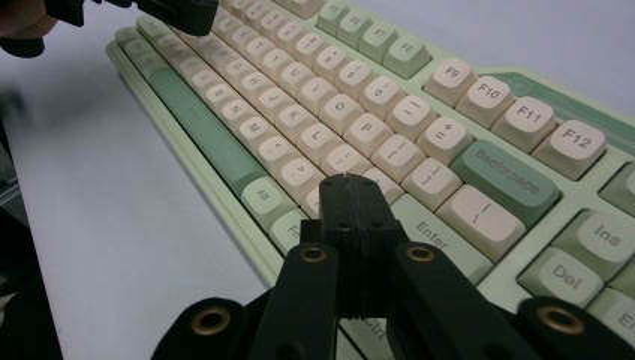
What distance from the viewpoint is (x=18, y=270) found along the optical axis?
419 mm

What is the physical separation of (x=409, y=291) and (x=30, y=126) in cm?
30.8

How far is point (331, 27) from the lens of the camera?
0.193m

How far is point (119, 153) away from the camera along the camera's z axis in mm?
216

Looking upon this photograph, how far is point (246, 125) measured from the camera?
6.60 inches

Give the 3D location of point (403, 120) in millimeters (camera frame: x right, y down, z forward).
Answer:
(39, -26, 146)

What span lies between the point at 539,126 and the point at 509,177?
0.084ft

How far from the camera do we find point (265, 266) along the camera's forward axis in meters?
0.134

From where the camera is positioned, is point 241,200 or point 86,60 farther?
point 86,60

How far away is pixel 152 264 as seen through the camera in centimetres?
16.8

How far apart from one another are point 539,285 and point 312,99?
0.124m

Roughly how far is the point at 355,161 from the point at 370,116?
0.084 ft

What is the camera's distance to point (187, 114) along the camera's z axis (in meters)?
0.183

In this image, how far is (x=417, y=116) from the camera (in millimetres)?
145

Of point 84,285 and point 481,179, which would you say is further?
point 84,285

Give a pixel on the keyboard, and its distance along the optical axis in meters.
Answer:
(315, 98), 0.167 meters

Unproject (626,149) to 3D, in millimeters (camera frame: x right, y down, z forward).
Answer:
(120, -12, 125)

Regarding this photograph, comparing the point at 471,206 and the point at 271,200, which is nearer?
the point at 471,206
